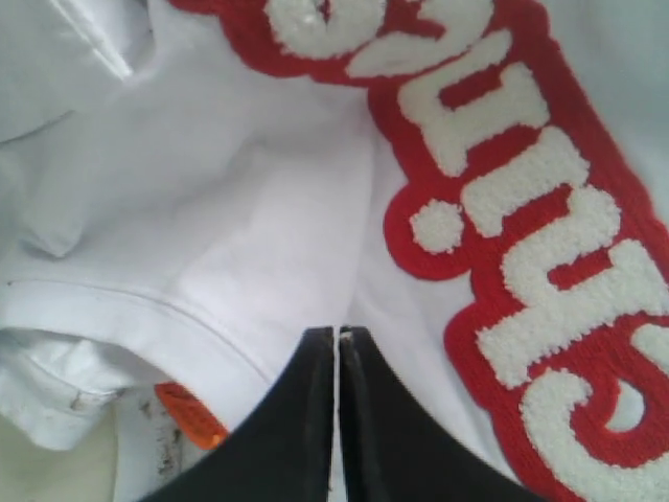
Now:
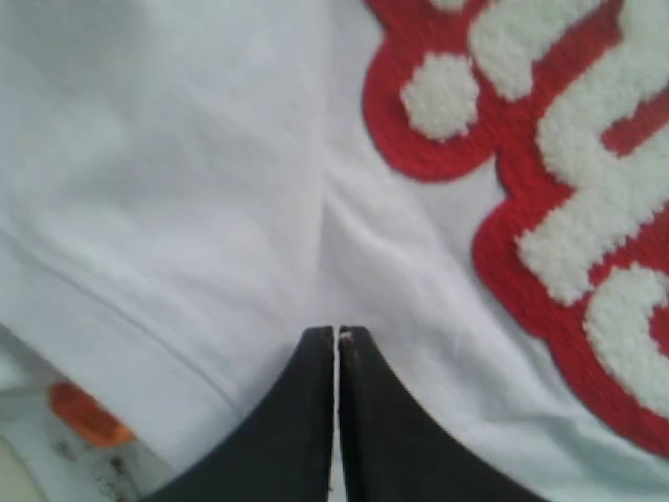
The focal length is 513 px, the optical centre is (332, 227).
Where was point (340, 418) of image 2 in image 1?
on the gripper
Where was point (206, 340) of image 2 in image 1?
hidden
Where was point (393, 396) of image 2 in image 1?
on the gripper
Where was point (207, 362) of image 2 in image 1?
hidden
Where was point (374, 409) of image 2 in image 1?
on the gripper
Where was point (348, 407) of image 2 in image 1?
on the gripper
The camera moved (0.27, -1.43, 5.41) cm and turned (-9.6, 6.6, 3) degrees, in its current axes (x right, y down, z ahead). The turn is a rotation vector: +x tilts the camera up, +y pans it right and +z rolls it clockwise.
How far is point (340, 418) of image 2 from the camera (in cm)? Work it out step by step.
Match in image 1: it moves with the camera, so can't triangulate
Estimated depth: about 11.1 cm
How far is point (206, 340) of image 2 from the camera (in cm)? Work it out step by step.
Match in image 1: hidden, so can't triangulate
Estimated depth: about 14.7 cm
